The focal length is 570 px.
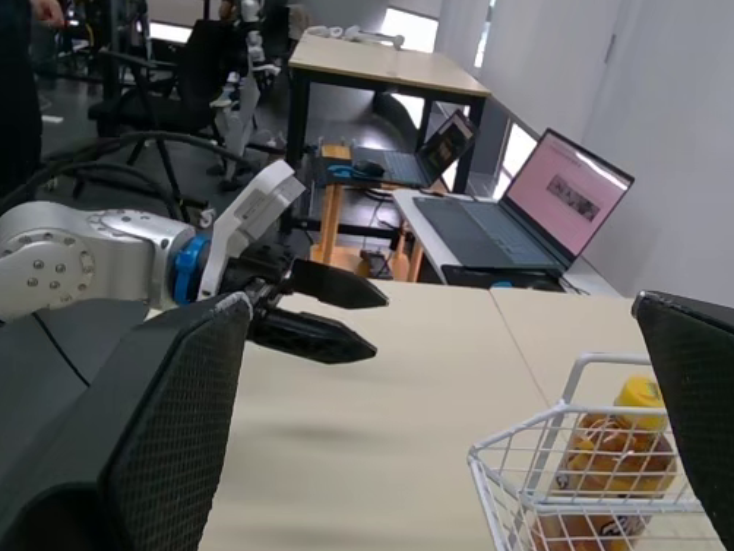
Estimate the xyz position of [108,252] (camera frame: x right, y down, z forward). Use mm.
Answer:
(-157, -14, 356)

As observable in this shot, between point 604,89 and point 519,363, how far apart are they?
41.80 inches

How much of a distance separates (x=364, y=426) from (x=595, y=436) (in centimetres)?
20.4

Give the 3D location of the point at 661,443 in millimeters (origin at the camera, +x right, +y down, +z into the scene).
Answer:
(171, 98, 322)

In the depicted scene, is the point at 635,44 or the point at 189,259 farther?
the point at 635,44

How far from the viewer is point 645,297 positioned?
0.329 feet

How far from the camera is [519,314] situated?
26.88 inches

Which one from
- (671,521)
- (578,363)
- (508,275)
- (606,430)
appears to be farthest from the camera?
(508,275)

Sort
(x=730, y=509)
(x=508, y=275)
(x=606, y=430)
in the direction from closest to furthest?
1. (x=730, y=509)
2. (x=606, y=430)
3. (x=508, y=275)

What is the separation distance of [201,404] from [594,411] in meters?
0.18

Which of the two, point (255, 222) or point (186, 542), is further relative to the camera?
point (255, 222)

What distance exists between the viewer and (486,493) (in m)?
0.21

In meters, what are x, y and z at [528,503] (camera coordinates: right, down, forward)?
(0.068, 0.096, 0.238)

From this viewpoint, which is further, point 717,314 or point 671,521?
point 671,521

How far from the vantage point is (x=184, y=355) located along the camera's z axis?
2.99 inches

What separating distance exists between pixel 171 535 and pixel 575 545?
0.33 meters

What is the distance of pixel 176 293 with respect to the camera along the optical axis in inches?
14.63

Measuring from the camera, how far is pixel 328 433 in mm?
470

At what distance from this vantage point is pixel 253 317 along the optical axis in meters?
0.36

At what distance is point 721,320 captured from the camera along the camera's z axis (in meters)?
0.08

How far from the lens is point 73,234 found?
1.137 feet

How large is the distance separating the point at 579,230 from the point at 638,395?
0.84 m
